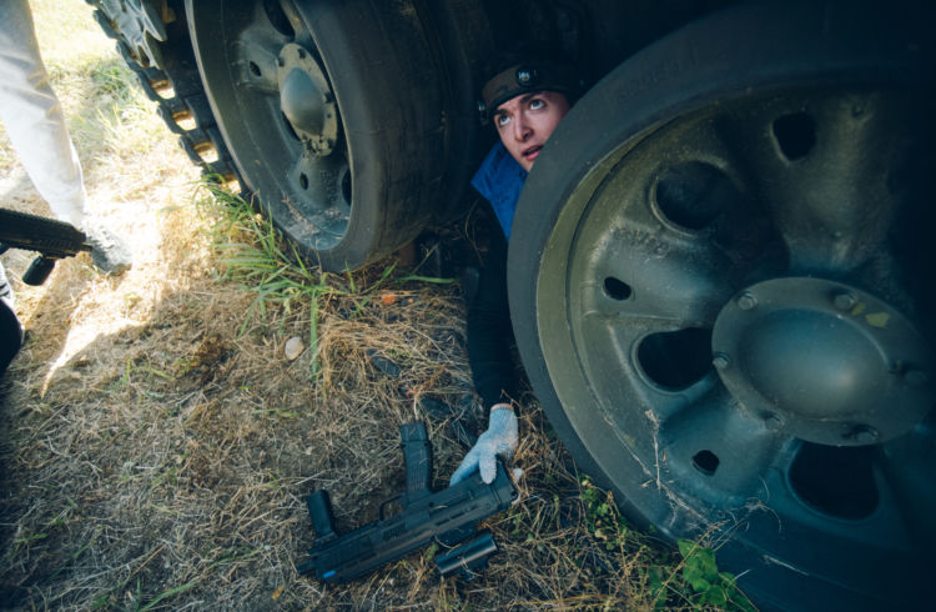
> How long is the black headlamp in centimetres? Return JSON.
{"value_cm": 17.3}
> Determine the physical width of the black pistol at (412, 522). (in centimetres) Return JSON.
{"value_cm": 27.6}
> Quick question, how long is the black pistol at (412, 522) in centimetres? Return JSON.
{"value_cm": 41.5}
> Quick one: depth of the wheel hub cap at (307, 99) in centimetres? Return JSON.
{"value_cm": 120.8}
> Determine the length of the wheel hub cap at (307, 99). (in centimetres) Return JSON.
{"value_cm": 24.1}
